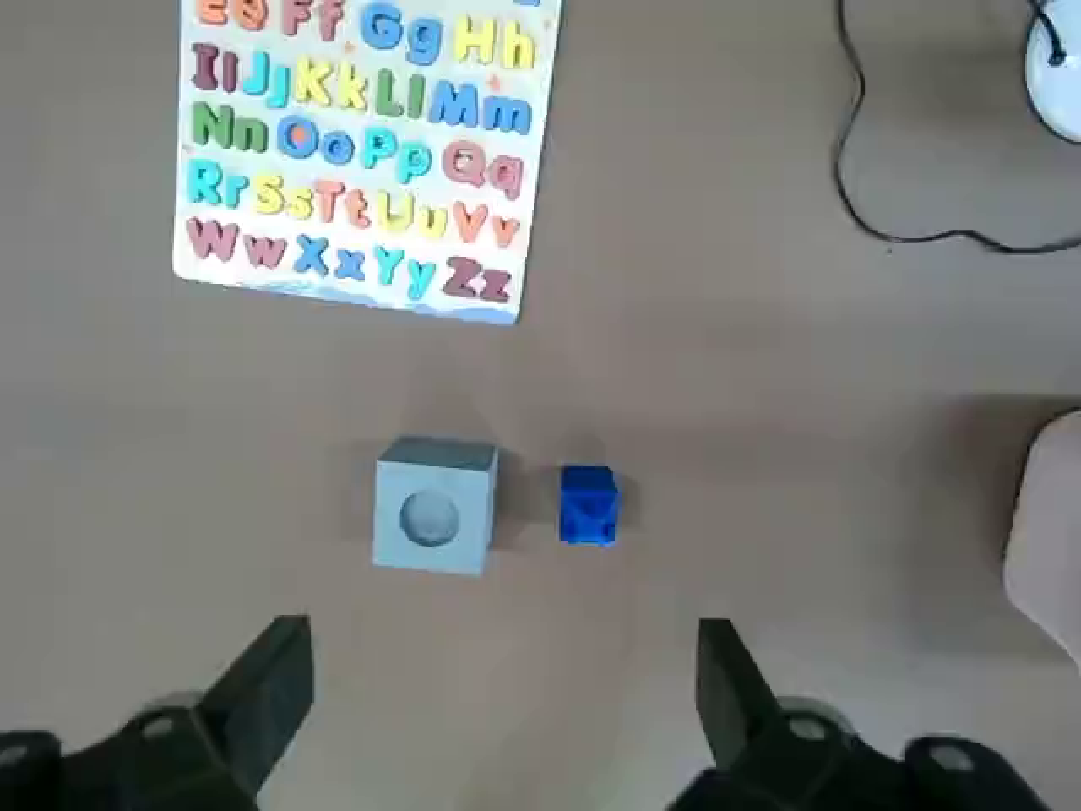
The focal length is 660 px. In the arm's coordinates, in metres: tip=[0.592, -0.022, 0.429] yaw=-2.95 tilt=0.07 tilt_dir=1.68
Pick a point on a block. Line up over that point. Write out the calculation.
Block: at (433, 482)
Where the gripper would land: (545, 376)
Error right in the picture ≈ -0.089 m
Error up in the picture ≈ -0.074 m
Picture right, in the arm's axes = (cos(yaw), sin(yaw)) = (cos(-2.95), sin(-2.95)) = (-0.982, -0.190)
Picture up, in the arm's axes = (-sin(yaw), cos(yaw)) = (0.190, -0.982)
Move = error right × picture right + error up × picture up = -0.089 × (-0.982, -0.190) + (-0.074) × (0.190, -0.982) = (0.073, 0.090) m
New position = tip + move = (0.592, -0.022) + (0.073, 0.090) = (0.665, 0.068) m
Distance to move = √(0.073² + 0.090²) = 0.116 m
Lined up before the move (within 0.02 m)? 0.116 ≥ 0.02, so no
